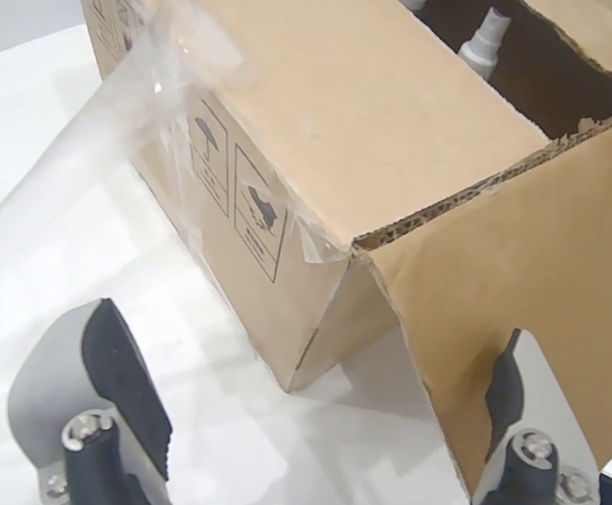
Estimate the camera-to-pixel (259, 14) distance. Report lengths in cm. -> Approximately 17.2 cm
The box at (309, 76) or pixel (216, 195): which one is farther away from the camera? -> Pixel (216, 195)
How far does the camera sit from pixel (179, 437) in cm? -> Approximately 22.1 cm
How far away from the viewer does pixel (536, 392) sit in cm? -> Approximately 9.2 cm
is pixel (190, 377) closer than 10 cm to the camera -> No
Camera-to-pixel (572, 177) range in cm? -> Approximately 15.2 cm
